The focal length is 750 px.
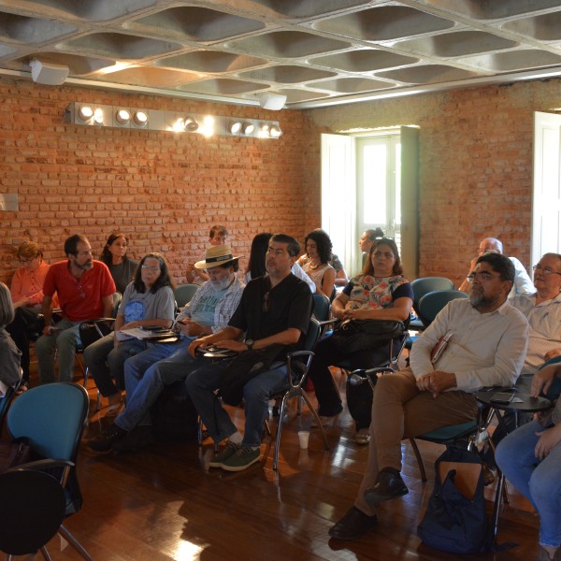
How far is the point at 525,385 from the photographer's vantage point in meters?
4.21

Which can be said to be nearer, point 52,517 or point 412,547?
point 52,517

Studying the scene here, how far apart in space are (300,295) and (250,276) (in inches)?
60.9

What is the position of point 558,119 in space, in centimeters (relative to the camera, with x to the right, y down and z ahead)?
(317, -184, 848)

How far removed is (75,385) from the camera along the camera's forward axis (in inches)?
131

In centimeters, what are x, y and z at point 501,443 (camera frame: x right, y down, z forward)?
(107, 79, 362)

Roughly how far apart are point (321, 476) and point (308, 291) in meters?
1.19

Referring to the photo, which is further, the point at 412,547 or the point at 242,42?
the point at 242,42

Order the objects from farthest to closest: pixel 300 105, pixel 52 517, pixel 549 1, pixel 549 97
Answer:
pixel 300 105, pixel 549 97, pixel 549 1, pixel 52 517

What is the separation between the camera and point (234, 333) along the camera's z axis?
5172 millimetres

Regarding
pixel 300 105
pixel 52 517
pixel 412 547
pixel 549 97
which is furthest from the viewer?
pixel 300 105

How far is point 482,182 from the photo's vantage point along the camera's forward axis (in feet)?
30.0

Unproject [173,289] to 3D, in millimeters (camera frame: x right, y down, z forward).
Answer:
(-884, 73, 6152)

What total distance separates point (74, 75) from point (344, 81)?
10.8 ft

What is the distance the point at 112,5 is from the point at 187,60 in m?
2.23

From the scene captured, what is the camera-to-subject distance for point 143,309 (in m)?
5.92

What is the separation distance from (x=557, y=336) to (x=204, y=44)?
13.0 ft

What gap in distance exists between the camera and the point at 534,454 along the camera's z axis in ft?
11.5

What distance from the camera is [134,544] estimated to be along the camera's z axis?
12.5 ft

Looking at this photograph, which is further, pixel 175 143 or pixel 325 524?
pixel 175 143

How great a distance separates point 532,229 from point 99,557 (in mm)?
6411

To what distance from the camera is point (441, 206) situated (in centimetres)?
959

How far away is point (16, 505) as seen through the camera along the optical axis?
2803 mm
